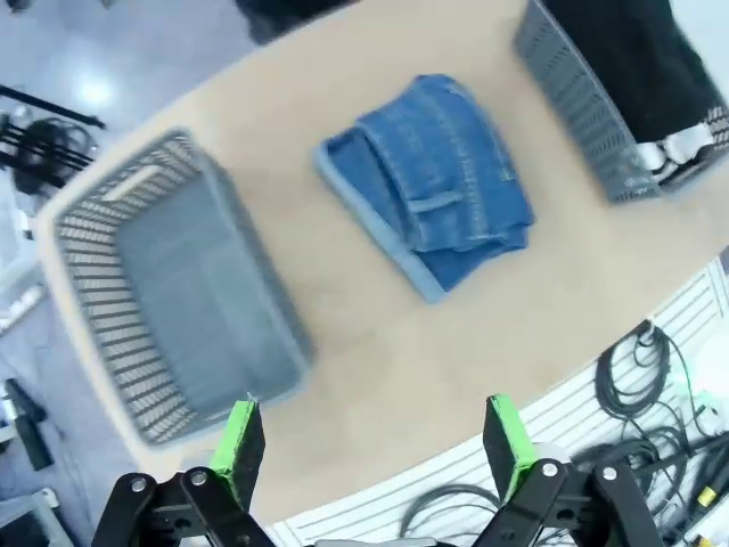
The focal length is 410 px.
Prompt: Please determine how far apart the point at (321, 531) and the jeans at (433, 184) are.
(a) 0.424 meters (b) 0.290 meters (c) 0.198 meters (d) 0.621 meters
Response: d

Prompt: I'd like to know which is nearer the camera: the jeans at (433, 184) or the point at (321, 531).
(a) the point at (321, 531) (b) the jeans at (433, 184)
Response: b

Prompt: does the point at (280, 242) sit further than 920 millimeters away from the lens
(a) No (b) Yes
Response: a

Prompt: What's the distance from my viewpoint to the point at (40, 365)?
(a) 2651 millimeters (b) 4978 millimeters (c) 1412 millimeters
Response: c

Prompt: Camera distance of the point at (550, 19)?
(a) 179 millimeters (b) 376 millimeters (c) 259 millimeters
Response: b

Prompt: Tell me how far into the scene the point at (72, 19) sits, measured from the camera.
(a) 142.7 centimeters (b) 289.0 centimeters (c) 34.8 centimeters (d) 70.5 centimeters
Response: a

